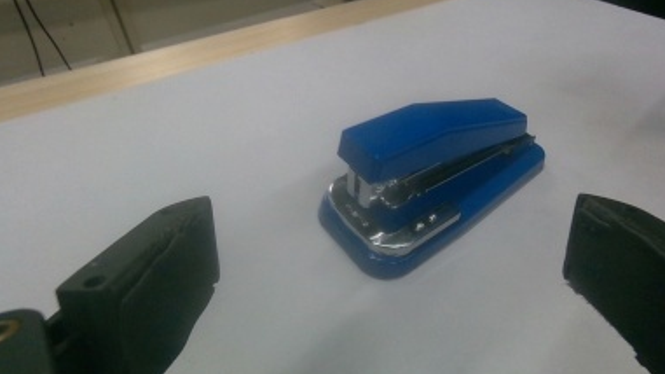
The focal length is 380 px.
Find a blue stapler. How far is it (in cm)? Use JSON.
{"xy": [440, 156], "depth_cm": 16.6}
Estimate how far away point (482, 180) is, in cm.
19.9
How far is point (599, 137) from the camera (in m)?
0.250
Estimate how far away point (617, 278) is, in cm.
7.6
